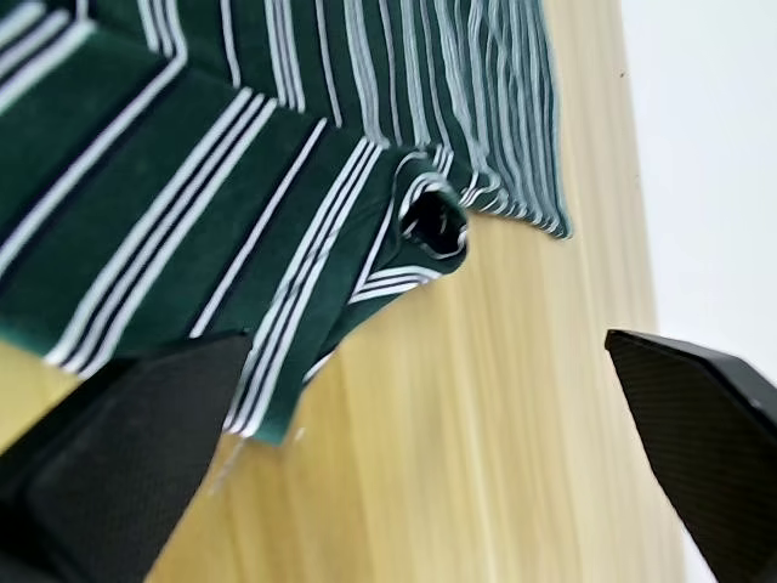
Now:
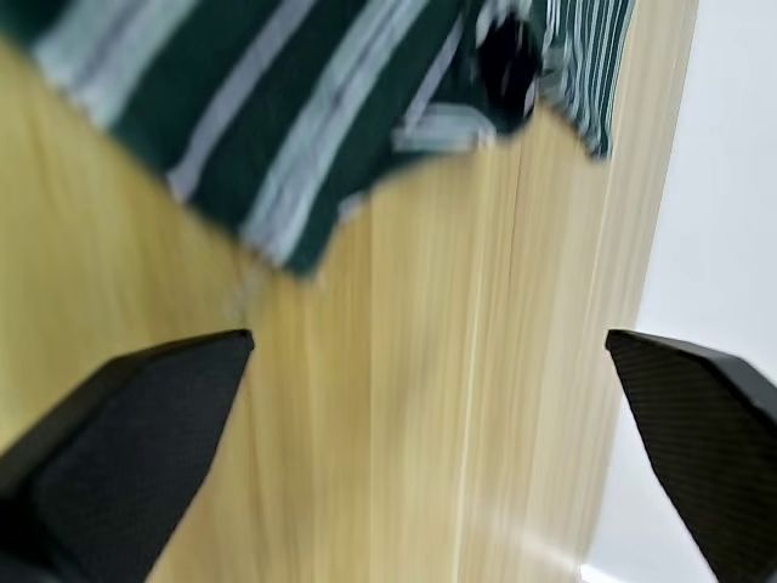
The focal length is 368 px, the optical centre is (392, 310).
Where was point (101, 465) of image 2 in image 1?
on the gripper
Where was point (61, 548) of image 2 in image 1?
on the gripper
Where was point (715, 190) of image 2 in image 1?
[686, 206]
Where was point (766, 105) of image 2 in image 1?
[706, 120]
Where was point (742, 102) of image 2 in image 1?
[682, 124]
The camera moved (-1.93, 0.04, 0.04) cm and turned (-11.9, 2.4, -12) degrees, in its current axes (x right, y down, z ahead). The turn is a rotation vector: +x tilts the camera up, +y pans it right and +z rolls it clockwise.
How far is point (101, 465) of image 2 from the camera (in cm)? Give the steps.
Match in image 1: it moves with the camera, so can't triangulate
Depth ≈ 5.0 cm
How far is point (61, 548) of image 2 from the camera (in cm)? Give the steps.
Match in image 1: it moves with the camera, so can't triangulate
Depth ≈ 4.4 cm
